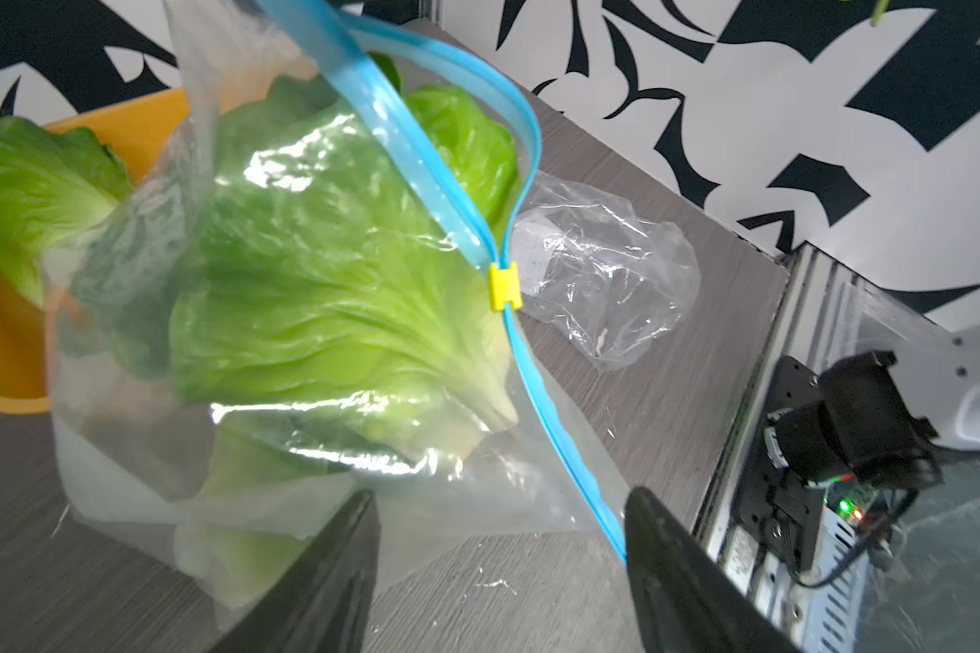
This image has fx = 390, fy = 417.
> What is the vertical displacement of the cabbage at [44, 196] from the gripper axis in the tool frame? [mm] Roughly is fine. Reply in plain English.
Go 22 millimetres up.
> Tell me whether the cabbage at [44, 196] is left or right of the end effector. Reply in plain English.
My answer: left.
> depth from camera for the cabbage at [44, 196]
[mm] Roughly is fine. Reply in plain English.
It's 266 millimetres away.
